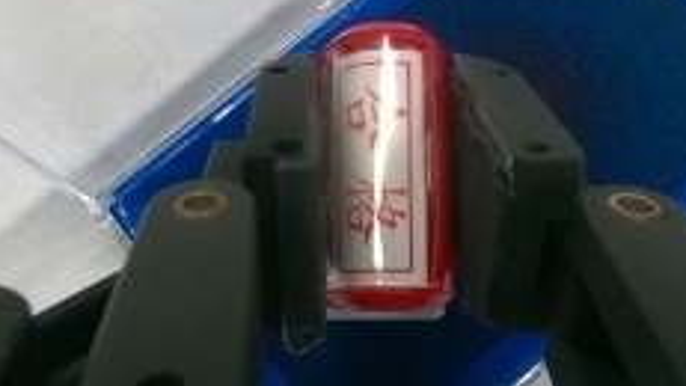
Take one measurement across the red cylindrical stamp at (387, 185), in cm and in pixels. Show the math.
True size ≈ 4.7 cm
Opposite edges: (382, 24), (391, 309)
Apparent size = √((391 − 382)² + (309 − 24)²) = 285 px
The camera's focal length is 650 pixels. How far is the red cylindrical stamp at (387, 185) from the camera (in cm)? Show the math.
Depth = focal length × true size ÷ apparent size = 650 × 4.7 ÷ 285 = 10.7 cm
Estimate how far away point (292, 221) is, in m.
0.085
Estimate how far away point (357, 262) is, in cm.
10.2
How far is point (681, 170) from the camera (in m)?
0.130
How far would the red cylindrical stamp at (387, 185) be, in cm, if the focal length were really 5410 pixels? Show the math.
Depth = focal length × true size ÷ apparent size = 5410 × 4.7 ÷ 285 = 89.2 cm
